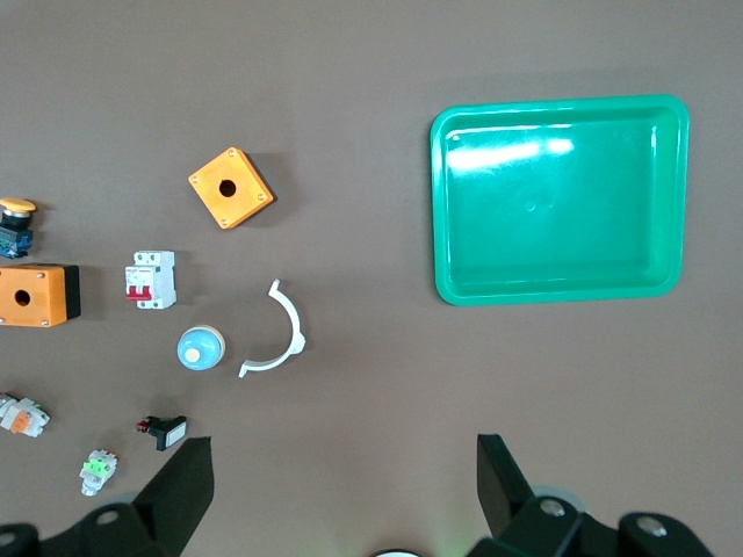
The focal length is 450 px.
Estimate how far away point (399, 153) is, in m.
0.612
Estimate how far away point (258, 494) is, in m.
0.699
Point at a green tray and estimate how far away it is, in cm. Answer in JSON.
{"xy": [558, 194], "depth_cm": 61.4}
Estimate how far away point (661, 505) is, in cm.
68.7
